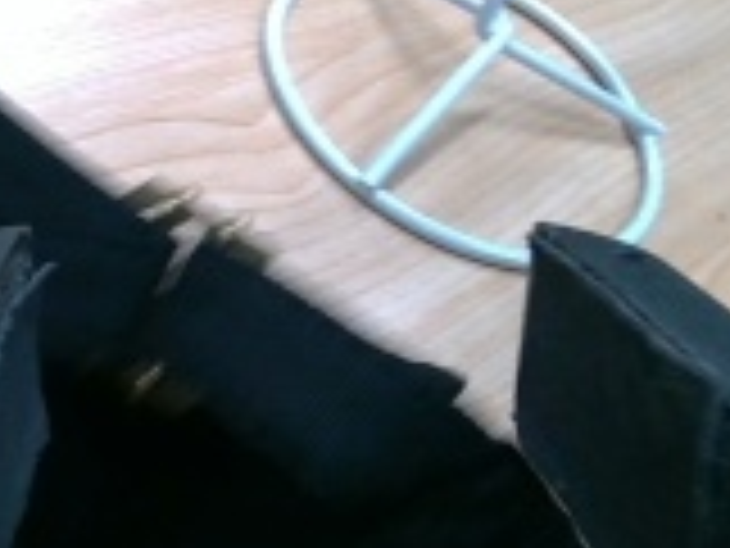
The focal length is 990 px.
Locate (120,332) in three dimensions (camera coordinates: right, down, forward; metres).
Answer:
(-0.031, 0.007, 0.121)

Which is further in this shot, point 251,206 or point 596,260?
point 251,206

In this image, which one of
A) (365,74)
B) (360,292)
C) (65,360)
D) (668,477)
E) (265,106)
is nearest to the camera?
(668,477)

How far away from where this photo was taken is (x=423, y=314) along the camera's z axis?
0.866 feet

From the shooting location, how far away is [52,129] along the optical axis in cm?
24.6

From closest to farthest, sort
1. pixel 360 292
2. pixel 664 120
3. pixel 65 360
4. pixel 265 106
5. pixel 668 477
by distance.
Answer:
pixel 668 477, pixel 65 360, pixel 360 292, pixel 265 106, pixel 664 120

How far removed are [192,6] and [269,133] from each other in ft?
0.177

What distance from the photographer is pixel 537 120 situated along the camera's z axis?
13.27 inches

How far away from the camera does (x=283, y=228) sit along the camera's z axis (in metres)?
0.260

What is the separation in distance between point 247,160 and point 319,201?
2.3 cm

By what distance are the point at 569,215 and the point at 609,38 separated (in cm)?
10.6

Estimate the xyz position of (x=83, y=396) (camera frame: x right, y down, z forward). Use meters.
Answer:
(-0.038, 0.017, 0.130)

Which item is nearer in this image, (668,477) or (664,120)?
(668,477)

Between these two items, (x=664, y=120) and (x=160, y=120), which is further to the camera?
(x=664, y=120)

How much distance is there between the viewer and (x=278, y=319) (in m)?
0.134

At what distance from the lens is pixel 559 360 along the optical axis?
101 millimetres

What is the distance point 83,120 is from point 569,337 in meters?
0.186

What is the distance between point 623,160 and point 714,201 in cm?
3.3

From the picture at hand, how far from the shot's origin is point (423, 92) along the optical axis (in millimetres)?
321

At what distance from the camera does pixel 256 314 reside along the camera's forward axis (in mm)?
133

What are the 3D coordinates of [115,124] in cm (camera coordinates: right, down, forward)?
(-6.7, -4.0, 25.7)

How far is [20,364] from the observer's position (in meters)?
0.087

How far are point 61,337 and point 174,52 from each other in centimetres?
18.3
